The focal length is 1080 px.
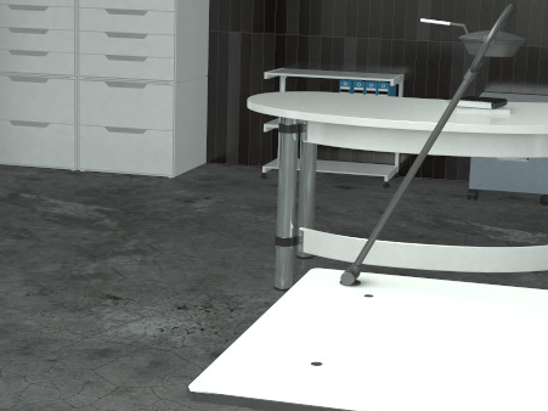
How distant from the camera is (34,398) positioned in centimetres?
323

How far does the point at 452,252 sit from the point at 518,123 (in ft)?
1.80

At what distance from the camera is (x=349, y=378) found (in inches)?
62.5

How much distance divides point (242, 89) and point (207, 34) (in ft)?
1.38

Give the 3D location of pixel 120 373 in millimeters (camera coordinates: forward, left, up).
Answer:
(3422, 473, -521)

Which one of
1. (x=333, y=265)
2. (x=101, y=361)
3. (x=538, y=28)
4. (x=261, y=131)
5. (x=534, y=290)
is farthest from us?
(x=261, y=131)

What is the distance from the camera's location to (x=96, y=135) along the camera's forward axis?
266 inches

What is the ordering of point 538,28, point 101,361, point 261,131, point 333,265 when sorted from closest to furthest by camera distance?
point 101,361
point 333,265
point 538,28
point 261,131

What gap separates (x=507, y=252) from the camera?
13.2 ft

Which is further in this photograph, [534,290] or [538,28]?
[538,28]

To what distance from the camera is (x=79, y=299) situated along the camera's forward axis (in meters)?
4.18

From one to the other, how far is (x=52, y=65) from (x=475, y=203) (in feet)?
8.97

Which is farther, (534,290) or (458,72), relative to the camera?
(458,72)

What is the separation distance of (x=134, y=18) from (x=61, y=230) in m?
1.78

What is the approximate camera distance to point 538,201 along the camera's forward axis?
6232 mm

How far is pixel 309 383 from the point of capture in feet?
5.14

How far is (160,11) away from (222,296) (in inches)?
108

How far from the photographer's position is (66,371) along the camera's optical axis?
11.3 ft

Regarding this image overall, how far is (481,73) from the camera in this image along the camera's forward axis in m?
6.61

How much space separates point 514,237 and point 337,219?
929mm

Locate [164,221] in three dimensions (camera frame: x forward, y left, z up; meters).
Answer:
(5.50, 0.55, -0.08)

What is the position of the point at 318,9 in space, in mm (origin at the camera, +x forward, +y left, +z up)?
(6814, -286, 1251)
